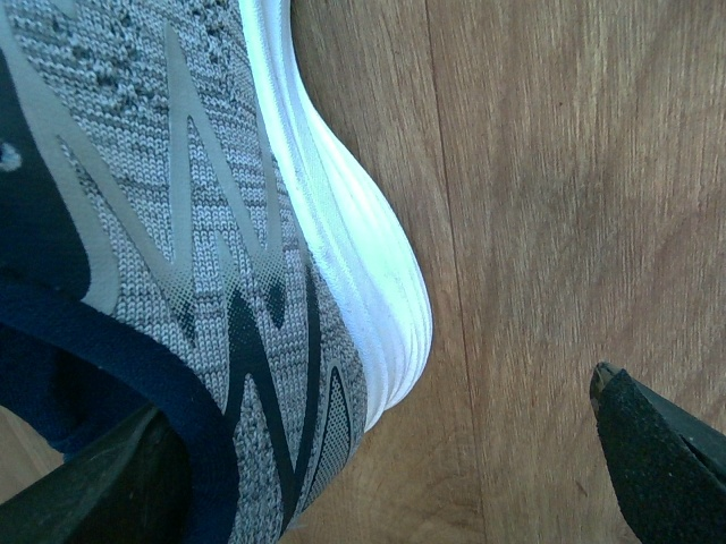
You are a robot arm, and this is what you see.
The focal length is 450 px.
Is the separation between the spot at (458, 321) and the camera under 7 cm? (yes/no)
No.
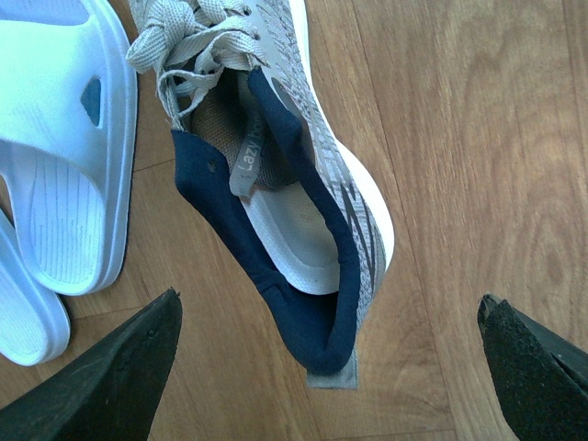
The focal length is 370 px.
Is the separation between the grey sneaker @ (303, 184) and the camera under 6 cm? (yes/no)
No.
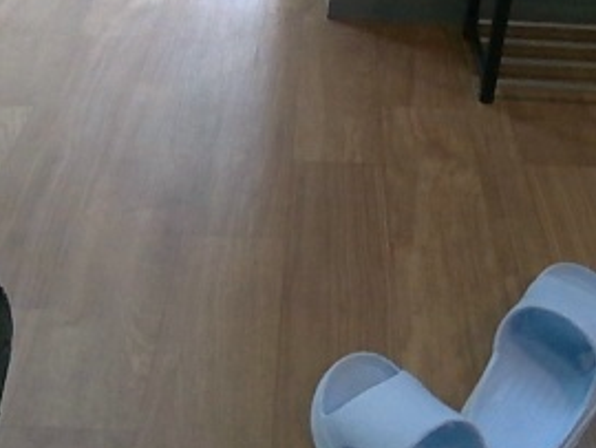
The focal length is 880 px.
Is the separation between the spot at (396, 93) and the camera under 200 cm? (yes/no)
Yes.
